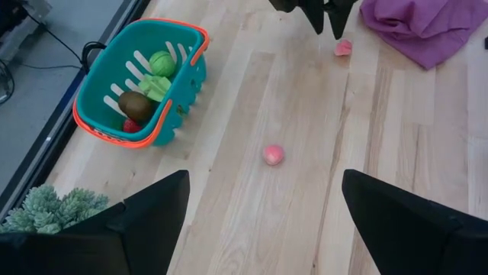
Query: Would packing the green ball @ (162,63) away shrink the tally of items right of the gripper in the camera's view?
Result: no
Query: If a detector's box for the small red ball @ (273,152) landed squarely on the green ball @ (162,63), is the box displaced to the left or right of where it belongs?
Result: left
